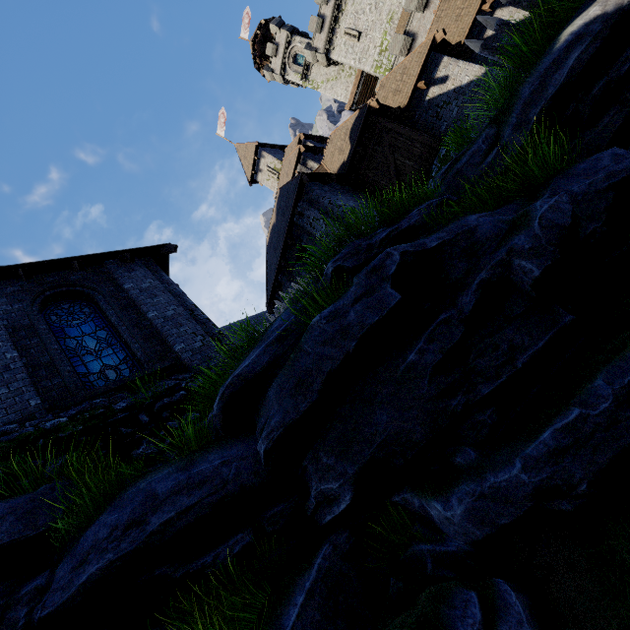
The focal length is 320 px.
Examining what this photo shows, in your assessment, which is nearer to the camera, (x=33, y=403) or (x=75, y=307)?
(x=33, y=403)

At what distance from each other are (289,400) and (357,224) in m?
3.00

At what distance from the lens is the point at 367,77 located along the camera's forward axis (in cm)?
3834

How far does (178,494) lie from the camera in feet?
12.5

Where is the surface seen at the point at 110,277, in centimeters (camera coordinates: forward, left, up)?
(1002, 649, 121)

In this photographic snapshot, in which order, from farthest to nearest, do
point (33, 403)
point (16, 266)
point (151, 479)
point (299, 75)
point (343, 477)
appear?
point (299, 75)
point (16, 266)
point (33, 403)
point (151, 479)
point (343, 477)

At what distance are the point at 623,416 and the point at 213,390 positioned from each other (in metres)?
5.40

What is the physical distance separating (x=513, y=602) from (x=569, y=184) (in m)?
4.89

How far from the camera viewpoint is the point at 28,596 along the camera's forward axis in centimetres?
358

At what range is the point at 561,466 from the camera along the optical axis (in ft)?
9.53

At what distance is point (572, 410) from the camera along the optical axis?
3053 millimetres

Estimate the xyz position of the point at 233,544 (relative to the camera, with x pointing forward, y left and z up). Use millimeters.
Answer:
(3791, 977, -2766)

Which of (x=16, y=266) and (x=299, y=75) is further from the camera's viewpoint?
(x=299, y=75)

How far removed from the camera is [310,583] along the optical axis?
340 cm

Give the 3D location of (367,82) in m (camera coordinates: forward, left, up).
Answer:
(38.59, -6.45, 28.52)

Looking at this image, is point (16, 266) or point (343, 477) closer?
point (343, 477)

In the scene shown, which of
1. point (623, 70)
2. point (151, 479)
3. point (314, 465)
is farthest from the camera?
point (623, 70)

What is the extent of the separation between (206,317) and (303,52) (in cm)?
4859

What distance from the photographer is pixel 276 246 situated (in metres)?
16.1

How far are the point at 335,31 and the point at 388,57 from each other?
26.9 feet

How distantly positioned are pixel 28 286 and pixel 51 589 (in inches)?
322

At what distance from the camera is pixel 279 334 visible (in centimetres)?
469

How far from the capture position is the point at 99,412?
617cm
